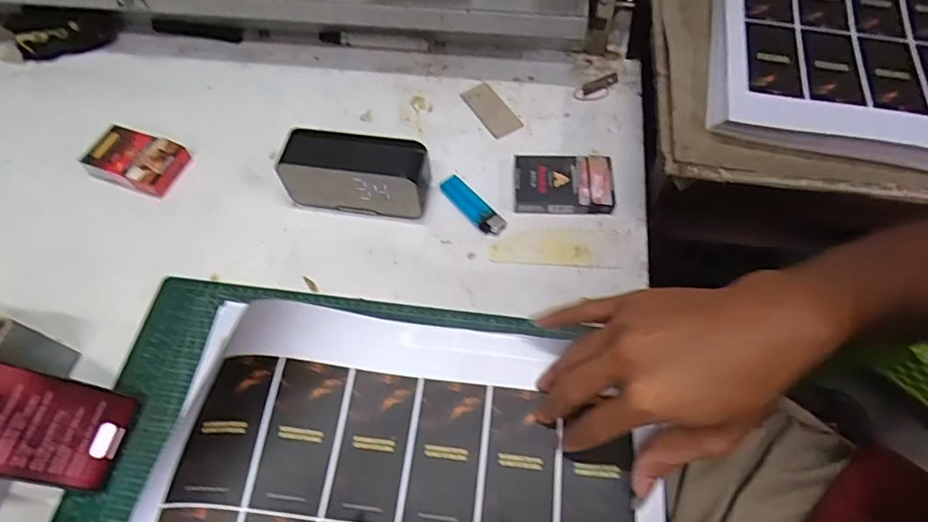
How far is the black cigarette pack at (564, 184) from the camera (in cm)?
53.6
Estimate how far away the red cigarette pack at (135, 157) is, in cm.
57.1
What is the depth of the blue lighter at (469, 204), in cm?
53.3
